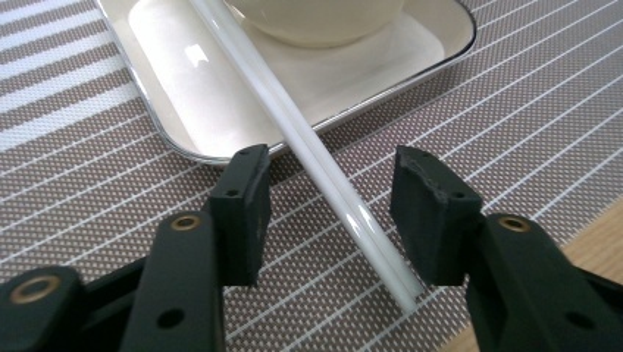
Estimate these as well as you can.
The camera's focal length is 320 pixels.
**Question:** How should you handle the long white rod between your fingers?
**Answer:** Close your fingers gently around it and lift slowly so it doesn't knock against anything nearby.

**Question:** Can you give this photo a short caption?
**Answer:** Gripper reaching around a white rod

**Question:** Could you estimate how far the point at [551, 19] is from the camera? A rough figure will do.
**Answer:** 0.18 meters.

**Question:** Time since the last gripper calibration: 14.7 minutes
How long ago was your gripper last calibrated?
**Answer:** My gripper was last calibrated 14.7 minutes ago.

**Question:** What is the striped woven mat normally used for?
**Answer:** Protecting a table surface

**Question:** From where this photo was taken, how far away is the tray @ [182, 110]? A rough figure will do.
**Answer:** 0.14 meters.

